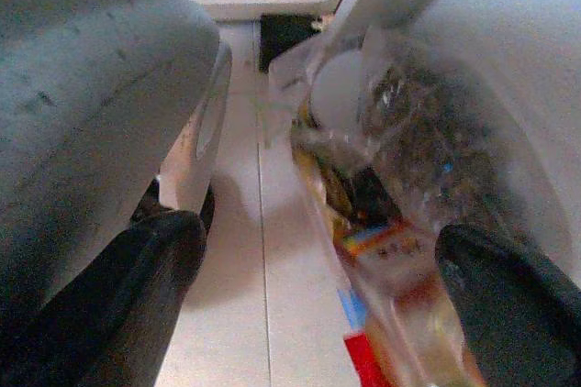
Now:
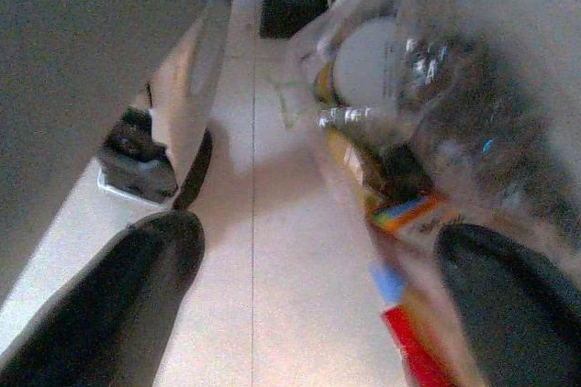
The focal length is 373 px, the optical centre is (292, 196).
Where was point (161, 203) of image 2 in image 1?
hidden
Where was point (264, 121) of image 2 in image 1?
[268, 173]
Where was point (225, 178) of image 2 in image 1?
[234, 231]
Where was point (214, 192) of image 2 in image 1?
[224, 245]
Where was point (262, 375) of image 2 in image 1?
out of view
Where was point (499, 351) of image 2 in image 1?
on the gripper
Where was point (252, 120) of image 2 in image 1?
[257, 173]
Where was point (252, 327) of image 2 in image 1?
[272, 380]
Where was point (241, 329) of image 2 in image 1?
[261, 383]
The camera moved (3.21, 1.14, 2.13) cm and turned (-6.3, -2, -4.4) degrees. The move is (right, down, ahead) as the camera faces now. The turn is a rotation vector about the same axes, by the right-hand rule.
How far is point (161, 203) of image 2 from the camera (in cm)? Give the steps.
In image 1: hidden, so can't triangulate
Depth by eye ≈ 37.3 cm
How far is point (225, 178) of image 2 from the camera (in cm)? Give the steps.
In image 1: (234, 231)
Lens distortion: small
Corrected for the turn = (234, 231) rotated by (6.3, 2, 4.4) degrees = (247, 186)
Shift in x = 247 − 225 = 22 px
Pixels from centre = 247 − 292 = -45 px
Depth = (focal length × move right − pixels from centre × move ahead) / shift = (373 × 3.21 − (-45) × 2.13) / 22 = (1197.33 − (-95.85)) / 22 = 1293.18 / 22 = 58.8 cm
